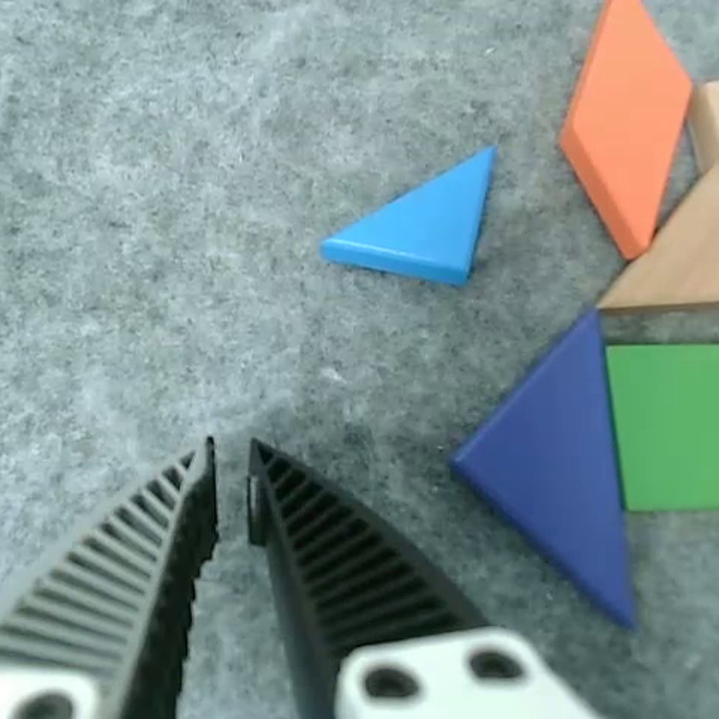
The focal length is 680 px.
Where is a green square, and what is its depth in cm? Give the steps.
Position in the image: (692, 426)
Edge pixels: (688, 345), (691, 510)
Apparent size = sqrt((691 - 688)^2 + (510 - 345)^2) = 165 px
Actual size: about 3.6 cm
Depth = focal length * actual size / apparent size = 680 * 3.6 / 165 = 14.8 cm
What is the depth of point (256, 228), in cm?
17.0
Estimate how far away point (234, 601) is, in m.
0.150
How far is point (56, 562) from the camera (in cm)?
9.5
